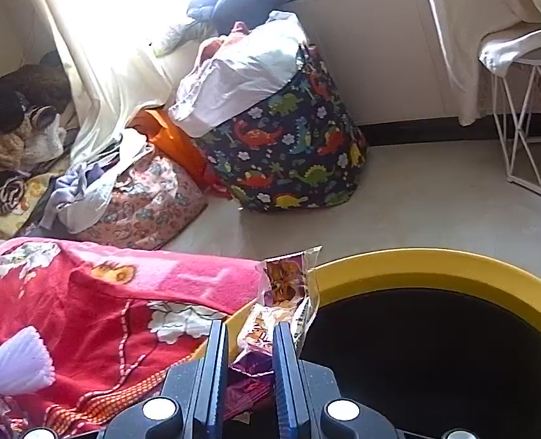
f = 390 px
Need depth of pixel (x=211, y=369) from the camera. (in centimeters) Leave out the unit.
9.3
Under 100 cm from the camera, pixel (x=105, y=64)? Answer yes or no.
no
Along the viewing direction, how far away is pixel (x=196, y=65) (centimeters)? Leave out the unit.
119.8
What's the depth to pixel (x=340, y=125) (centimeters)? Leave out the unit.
123.8
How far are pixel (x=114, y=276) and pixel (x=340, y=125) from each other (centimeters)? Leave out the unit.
97.5
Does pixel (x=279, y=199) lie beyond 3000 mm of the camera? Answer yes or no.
no
